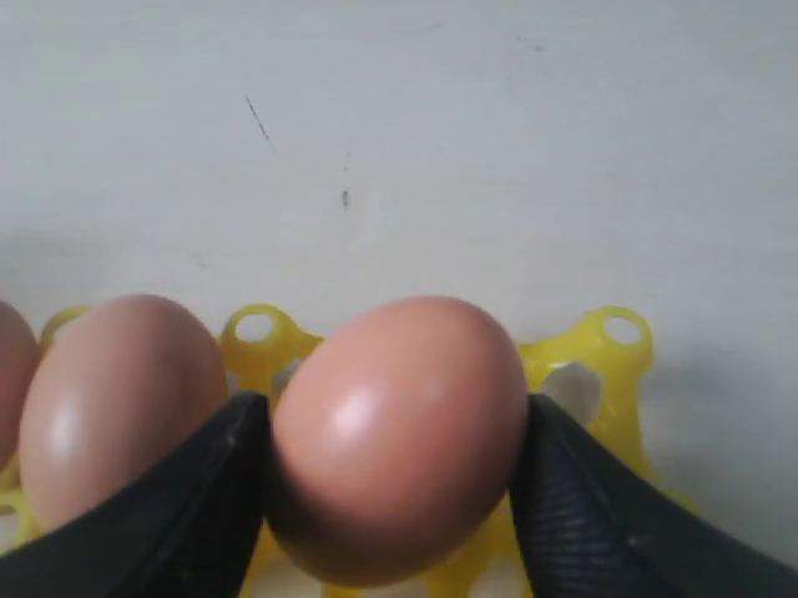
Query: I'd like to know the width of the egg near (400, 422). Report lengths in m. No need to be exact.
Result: Something like 0.05m.
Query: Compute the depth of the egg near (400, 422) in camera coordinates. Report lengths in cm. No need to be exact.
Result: 9cm, roughly.
